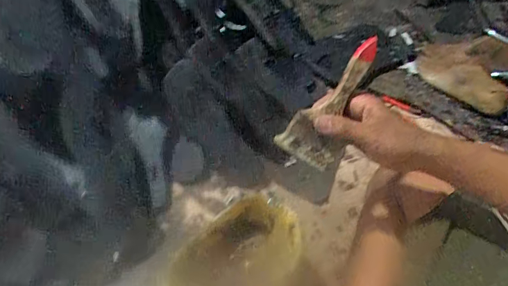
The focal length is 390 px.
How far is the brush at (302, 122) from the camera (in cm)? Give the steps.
Edges: (377, 35), (276, 145)
Real size parallel to the image plane: about 17.4 cm
Apparent size = sqrt((377 - 276)^2 + (145 - 35)^2) = 149 px
Depth = focal length * real size / apparent size = 390 * 17.4 / 149 = 45.5 cm
